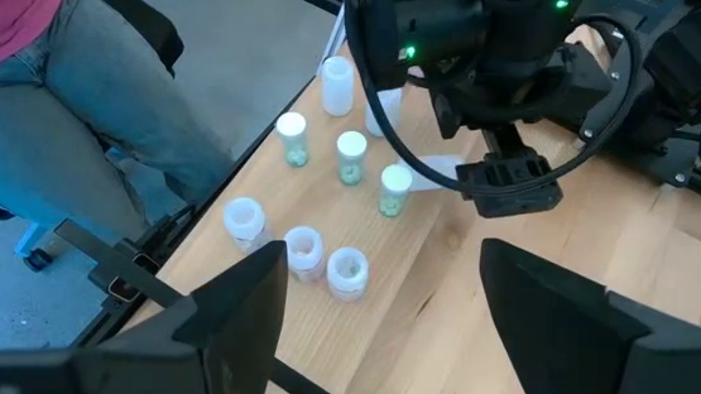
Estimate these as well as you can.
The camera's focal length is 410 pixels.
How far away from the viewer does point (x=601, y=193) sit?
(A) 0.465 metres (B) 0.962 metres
A
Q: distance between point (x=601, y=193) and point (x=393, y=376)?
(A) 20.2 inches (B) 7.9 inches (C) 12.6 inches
C
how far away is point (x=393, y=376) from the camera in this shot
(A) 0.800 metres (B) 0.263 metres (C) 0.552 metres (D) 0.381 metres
D
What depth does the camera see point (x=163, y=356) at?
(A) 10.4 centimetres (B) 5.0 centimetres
B
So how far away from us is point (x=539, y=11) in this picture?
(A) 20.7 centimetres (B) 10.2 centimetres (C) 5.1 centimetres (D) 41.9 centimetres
A
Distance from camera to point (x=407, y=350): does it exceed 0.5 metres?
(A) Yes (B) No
B
